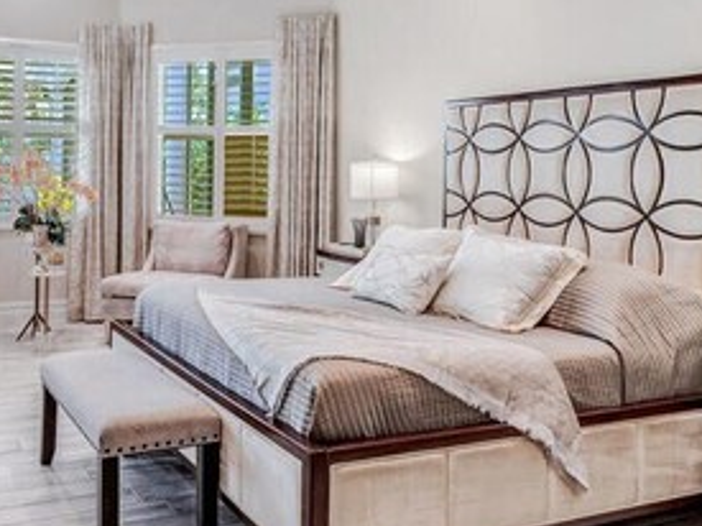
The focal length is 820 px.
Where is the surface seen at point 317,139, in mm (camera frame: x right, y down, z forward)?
(-279, -988, 6456)

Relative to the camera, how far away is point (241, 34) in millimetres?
6610

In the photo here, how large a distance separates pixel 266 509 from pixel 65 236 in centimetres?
411

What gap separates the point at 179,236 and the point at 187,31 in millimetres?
1740

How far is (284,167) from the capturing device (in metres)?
6.52

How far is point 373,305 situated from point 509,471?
1177 millimetres

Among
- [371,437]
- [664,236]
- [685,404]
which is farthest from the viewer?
[664,236]

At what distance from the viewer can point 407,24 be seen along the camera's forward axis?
5638 millimetres

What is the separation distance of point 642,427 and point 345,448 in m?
1.27

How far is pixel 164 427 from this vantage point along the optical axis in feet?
9.63

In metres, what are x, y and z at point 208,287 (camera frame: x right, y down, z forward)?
(-0.74, 0.11, 4.19)

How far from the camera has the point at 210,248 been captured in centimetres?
644

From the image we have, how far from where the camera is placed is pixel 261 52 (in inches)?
261

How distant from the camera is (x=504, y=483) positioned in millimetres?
3003

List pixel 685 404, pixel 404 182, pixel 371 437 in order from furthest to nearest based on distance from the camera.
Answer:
pixel 404 182 > pixel 685 404 > pixel 371 437

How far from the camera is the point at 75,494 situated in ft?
11.3

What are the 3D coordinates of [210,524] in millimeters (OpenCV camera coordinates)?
(-529, 934, 3126)

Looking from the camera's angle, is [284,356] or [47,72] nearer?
[284,356]

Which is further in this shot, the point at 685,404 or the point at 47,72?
the point at 47,72

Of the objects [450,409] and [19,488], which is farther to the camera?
[19,488]

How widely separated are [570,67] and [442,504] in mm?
2550

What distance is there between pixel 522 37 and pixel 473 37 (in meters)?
0.41

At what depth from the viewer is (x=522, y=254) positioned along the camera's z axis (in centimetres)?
376
